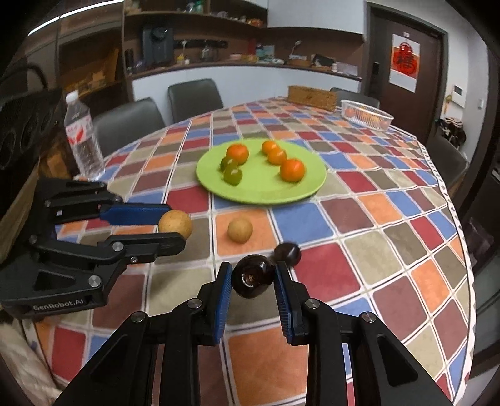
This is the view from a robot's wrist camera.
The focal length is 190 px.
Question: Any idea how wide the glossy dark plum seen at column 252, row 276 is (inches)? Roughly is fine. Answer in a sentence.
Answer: The width across the glossy dark plum seen at column 252, row 276 works out to 1 inch.

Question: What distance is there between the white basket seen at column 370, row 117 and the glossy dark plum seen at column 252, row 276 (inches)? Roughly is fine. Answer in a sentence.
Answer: The actual distance between the white basket seen at column 370, row 117 and the glossy dark plum seen at column 252, row 276 is close to 32 inches.

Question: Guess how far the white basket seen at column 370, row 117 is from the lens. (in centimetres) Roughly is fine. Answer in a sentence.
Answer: The white basket seen at column 370, row 117 has a depth from the camera of 61 centimetres.

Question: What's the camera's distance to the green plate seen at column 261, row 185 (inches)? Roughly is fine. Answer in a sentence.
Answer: Measured from the camera, the green plate seen at column 261, row 185 is 11 inches away.

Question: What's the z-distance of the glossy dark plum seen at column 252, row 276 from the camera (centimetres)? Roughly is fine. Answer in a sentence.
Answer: The distance from the camera to the glossy dark plum seen at column 252, row 276 is 11 centimetres.

